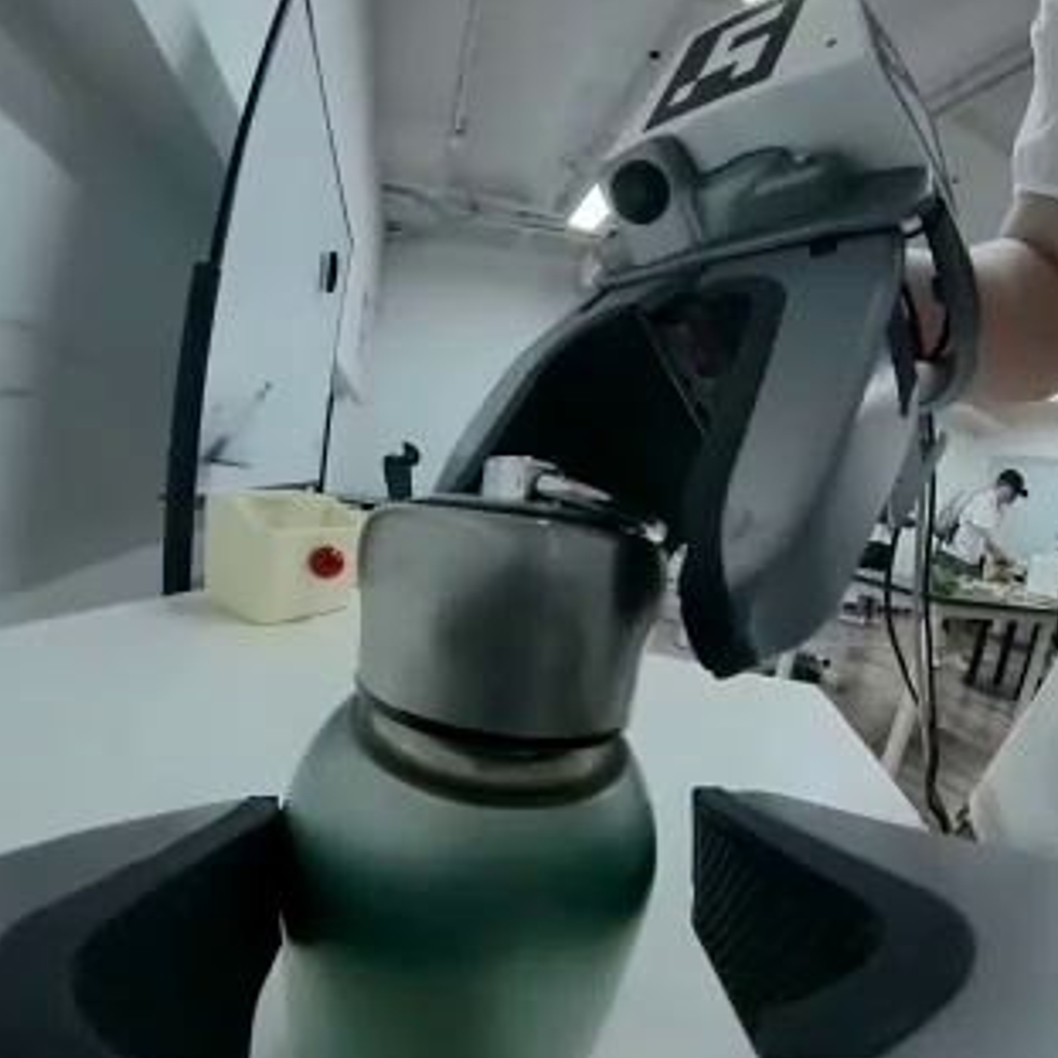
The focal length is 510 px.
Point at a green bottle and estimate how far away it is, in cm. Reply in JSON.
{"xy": [464, 978], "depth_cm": 6.1}
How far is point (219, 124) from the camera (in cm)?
75.0
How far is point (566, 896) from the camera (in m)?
0.062
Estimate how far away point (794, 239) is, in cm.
9.2
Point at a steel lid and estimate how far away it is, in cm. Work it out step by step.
Pixel: (494, 620)
Edges: (490, 744), (518, 501)
Apparent size = √((518 − 490)² + (744 − 501)²) = 245 px
Physical size ≈ 3.2 cm
Distance = focal length × physical size ÷ apparent size = 510 × 3.2 ÷ 245 = 6.7 cm
